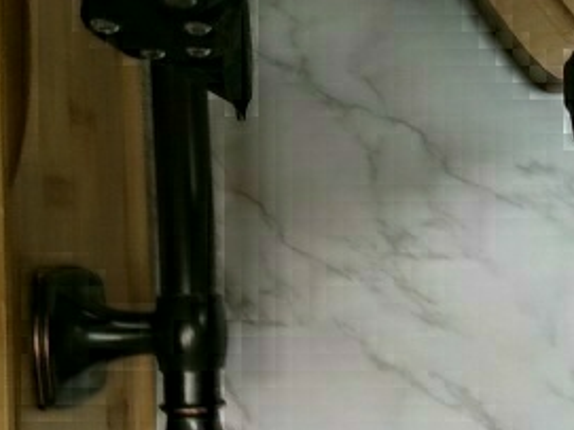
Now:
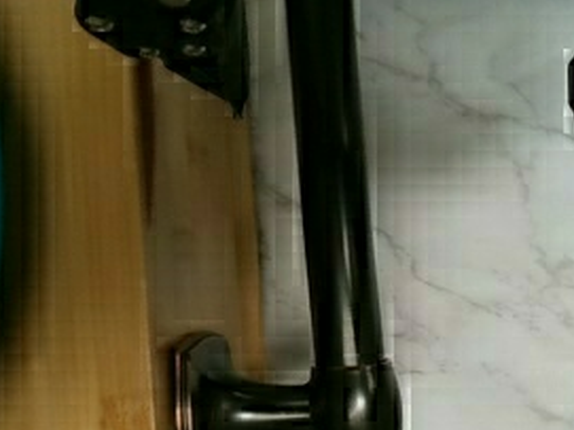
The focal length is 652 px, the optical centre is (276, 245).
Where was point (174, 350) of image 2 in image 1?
[37, 276]
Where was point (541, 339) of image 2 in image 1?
[381, 299]
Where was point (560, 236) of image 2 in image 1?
[401, 212]
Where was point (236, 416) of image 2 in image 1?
[88, 331]
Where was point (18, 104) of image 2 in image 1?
out of view
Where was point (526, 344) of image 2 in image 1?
[368, 302]
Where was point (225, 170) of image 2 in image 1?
[115, 139]
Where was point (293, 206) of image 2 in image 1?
hidden
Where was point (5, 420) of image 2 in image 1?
out of view
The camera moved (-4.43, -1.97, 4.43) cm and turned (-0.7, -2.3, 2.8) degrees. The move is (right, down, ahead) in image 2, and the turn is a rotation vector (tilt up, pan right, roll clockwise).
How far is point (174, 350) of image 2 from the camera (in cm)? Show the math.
Same point in image 1: (37, 276)
Lens distortion: small
Without the rotation = (37, 276) rotated by (0.7, 2.3, -2.8) degrees = (68, 278)
Shift in x = 68 - 174 = -106 px
Pixels from centre = 68 - 276 = -208 px
Depth = (focal length * move right - pixels from centre * move ahead) / shift = (652 * (-4.43) - (-208) * 4.43) / (-106) = (-2888.36 - (-921.44)) / (-106) = -1966.92 / (-106) = 18.6 cm
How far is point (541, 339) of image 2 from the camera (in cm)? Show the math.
Same point in image 1: (381, 299)
Lens distortion: small
Without the rotation = (381, 299) rotated by (0.7, 2.3, -2.8) degrees = (410, 285)
Shift in x = 410 - 541 = -131 px
Pixels from centre = 410 - 276 = 134 px
Depth = (focal length * move right - pixels from centre * move ahead) / shift = (652 * (-4.43) - 134 * 4.43) / (-131) = (-2888.36 - 593.62) / (-131) = -3481.98 / (-131) = 26.6 cm
